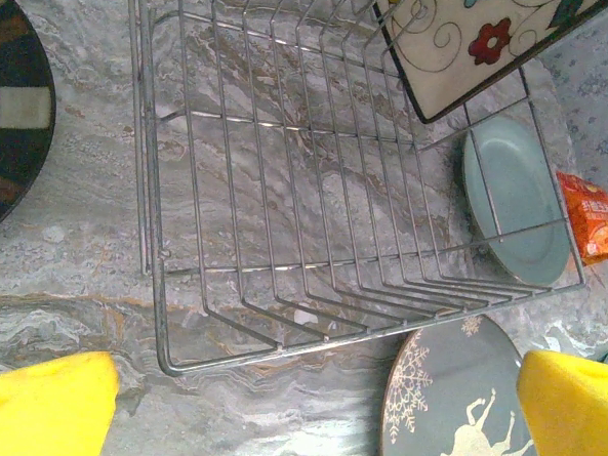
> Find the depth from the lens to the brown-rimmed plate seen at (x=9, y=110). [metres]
Roughly 0.23 m
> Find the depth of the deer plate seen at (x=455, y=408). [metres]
Roughly 0.36 m
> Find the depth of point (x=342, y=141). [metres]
Roughly 0.38 m
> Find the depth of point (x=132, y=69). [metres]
Roughly 0.29 m
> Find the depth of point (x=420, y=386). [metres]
Roughly 0.35 m
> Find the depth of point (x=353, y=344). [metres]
Roughly 0.33 m
